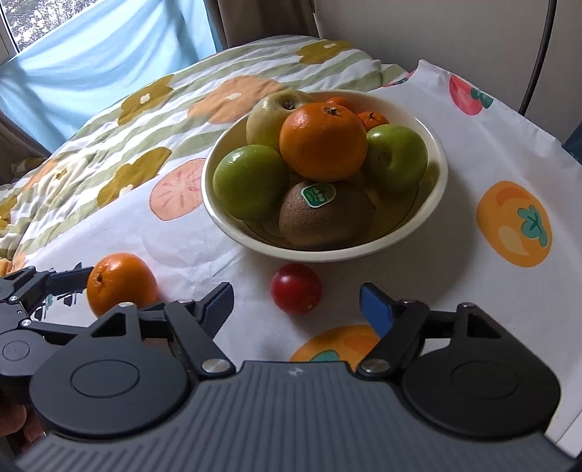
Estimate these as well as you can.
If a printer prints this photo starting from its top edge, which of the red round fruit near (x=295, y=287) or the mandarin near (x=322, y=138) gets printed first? the mandarin
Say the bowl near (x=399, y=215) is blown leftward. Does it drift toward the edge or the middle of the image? the middle
